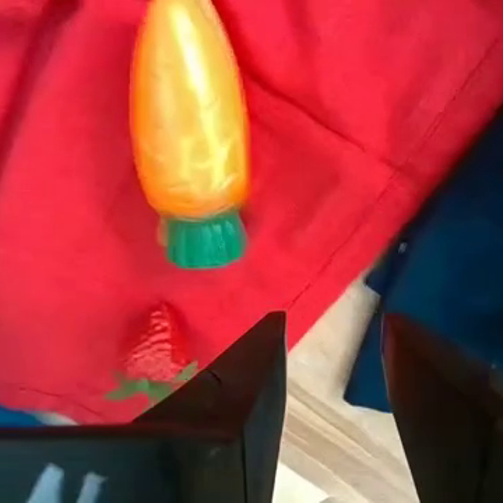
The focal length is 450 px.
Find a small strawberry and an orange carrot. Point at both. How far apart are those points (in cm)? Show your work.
Small strawberry: pixel (158, 351), depth ≈ 20.5 cm
Orange carrot: pixel (192, 118), depth ≈ 14.1 cm
Offset in the image plane ≈ 9.2 cm
Depth offset = 20.5 - 14.1 = 6.4 cm
Distance = sqrt(offset in the image plane^2 + depth offset^2) = sqrt(9.2^2 + 6.4^2) = 11.2 cm
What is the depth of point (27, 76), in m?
0.16
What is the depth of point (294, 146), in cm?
17.1
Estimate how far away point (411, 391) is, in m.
0.08
